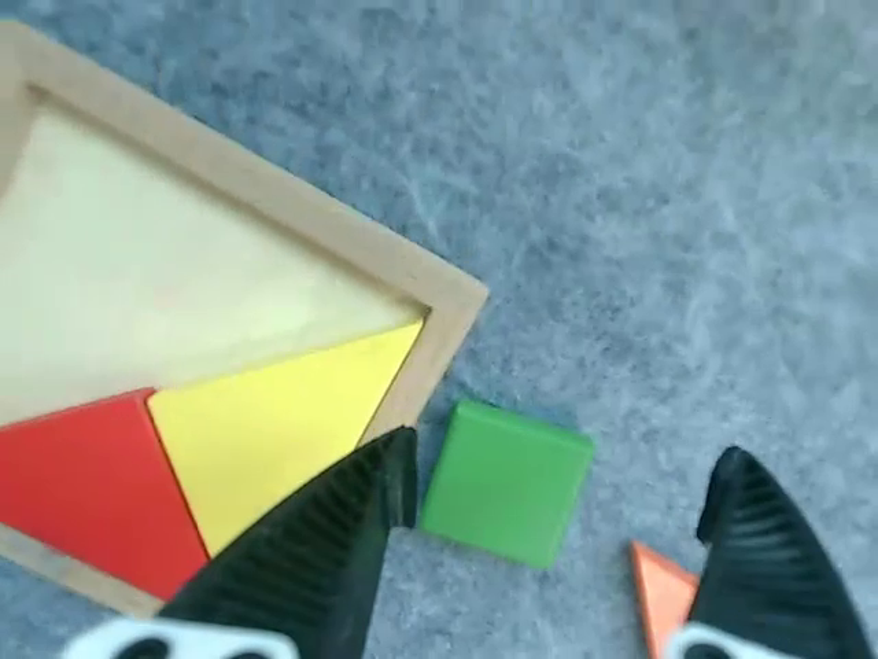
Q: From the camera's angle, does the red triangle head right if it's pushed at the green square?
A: yes
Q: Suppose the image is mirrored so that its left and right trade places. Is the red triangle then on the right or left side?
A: right
